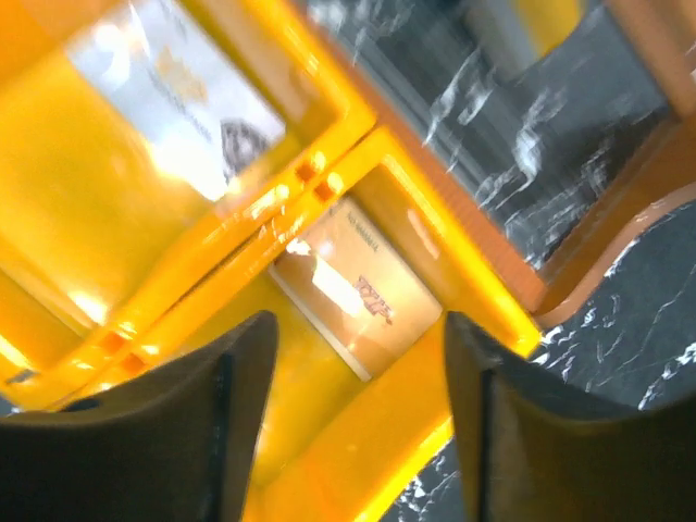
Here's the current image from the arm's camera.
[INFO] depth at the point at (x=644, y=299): 31.3 centimeters.
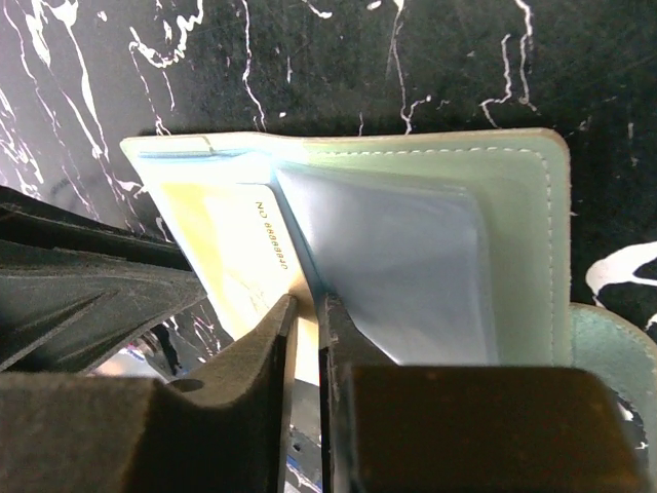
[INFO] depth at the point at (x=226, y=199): 15.6 centimeters.
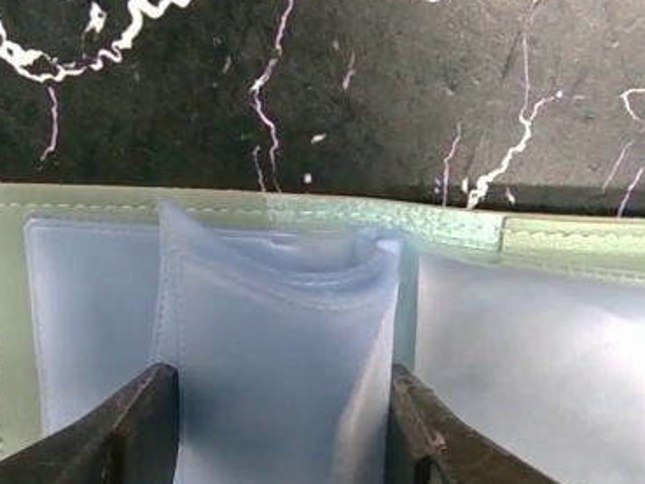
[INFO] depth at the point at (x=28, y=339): 15.1 centimeters.
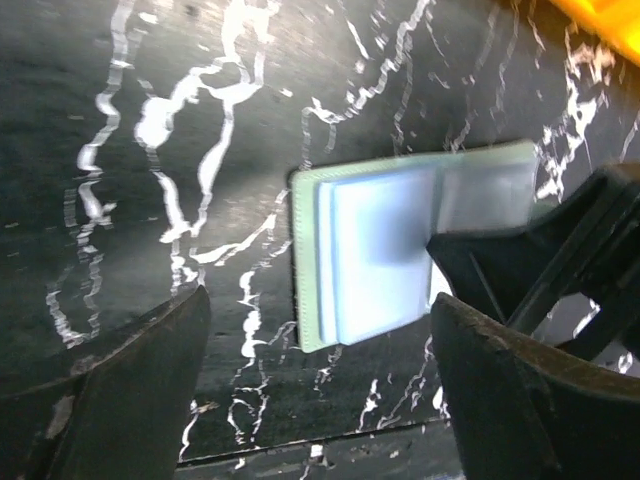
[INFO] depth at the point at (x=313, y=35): 18.8 centimeters.
